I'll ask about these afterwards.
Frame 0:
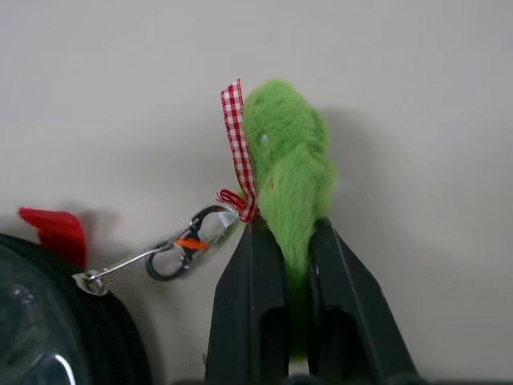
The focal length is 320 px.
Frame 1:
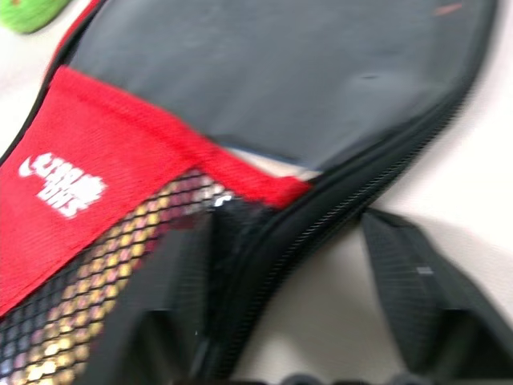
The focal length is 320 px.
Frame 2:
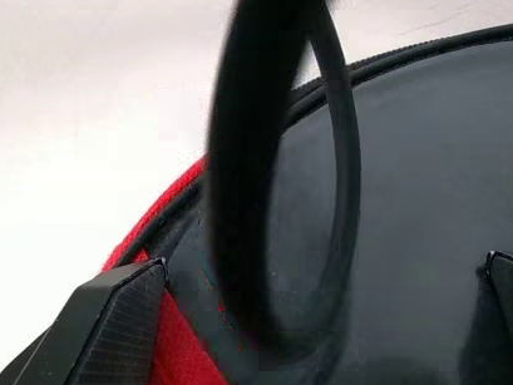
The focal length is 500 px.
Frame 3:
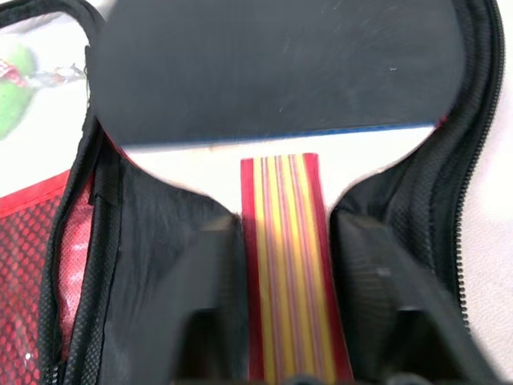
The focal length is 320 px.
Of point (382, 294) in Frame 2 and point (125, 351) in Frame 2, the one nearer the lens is point (125, 351) in Frame 2.
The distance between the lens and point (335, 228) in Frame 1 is 9 centimetres.
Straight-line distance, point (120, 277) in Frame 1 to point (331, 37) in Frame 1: 10 centimetres.
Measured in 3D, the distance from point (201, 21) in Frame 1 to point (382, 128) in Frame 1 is 9 centimetres.
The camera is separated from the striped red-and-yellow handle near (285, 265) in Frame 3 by 8 centimetres.
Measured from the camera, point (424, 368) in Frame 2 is 9 centimetres away.
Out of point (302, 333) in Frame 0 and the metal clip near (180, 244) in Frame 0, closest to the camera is point (302, 333) in Frame 0.
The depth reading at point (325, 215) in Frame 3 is 9 centimetres.
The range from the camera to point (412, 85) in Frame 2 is 13 centimetres.
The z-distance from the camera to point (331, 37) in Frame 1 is 11 centimetres.
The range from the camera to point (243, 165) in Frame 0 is 10 centimetres.
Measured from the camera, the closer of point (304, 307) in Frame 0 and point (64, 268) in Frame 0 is point (304, 307) in Frame 0.
